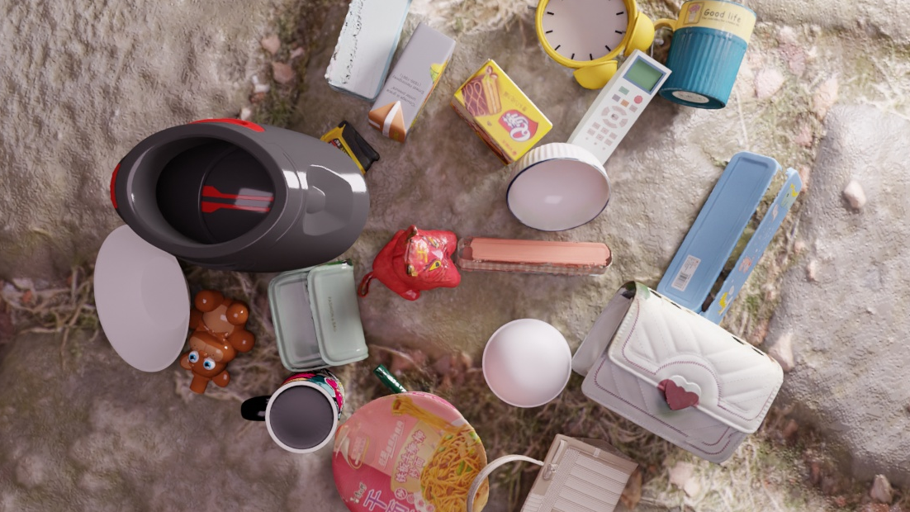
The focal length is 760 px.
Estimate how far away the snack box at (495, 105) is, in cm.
88.4
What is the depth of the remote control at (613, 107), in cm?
88.9
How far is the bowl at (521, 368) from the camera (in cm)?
91.6
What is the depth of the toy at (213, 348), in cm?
91.0
